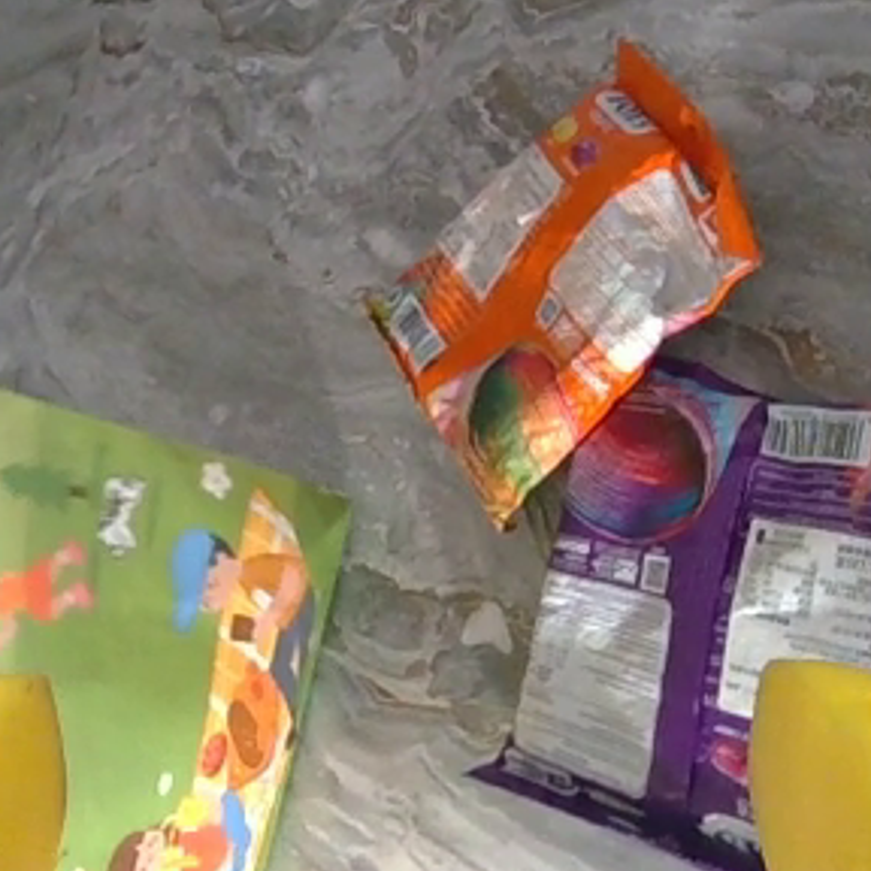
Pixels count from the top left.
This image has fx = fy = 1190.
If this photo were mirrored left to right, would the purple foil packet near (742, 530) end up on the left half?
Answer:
Yes
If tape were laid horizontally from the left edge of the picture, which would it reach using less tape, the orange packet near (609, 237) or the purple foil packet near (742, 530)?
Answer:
The orange packet
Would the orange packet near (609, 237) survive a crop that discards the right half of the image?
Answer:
No
